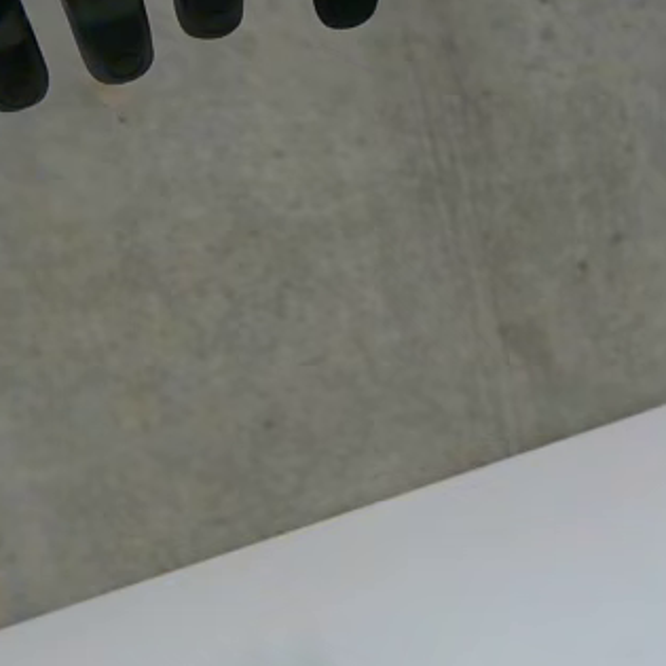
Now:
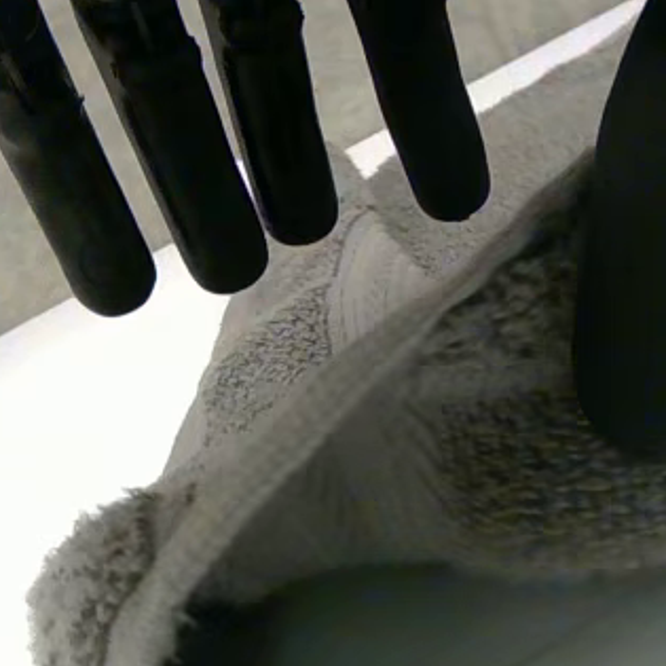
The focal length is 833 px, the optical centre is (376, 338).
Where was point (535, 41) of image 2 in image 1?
[541, 442]
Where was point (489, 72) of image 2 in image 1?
[494, 462]
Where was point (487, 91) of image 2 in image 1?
[487, 495]
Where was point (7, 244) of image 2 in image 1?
[56, 544]
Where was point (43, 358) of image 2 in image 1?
out of view
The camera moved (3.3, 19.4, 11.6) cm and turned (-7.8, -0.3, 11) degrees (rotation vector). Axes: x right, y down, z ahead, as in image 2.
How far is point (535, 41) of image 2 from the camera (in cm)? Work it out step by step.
Match in image 1: (541, 442)
Lens distortion: small
With the camera's turn undone = (541, 442) rotated by (7.8, 0.3, -11) degrees = (551, 295)
Shift in y = 295 - 41 = 254 px
Pixels from centre = 295 - 338 = -43 px
Depth = (focal length * move down - pixels from centre * move ahead) / shift = (833 * 19.4 - (-43) * 11.6) / 254 = (16160.2 - (-498.8)) / 254 = 16659 / 254 = 65.6 cm
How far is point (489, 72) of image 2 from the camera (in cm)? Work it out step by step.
Match in image 1: (494, 462)
Lens distortion: small
With the camera's turn undone = (494, 462) rotated by (7.8, 0.3, -11) degrees = (508, 324)
Shift in y = 324 - 72 = 252 px
Pixels from centre = 324 - 338 = -14 px
Depth = (focal length * move down - pixels from centre * move ahead) / shift = (833 * 19.4 - (-14) * 11.6) / 252 = (16160.2 - (-162.4)) / 252 = 16322.6 / 252 = 64.8 cm
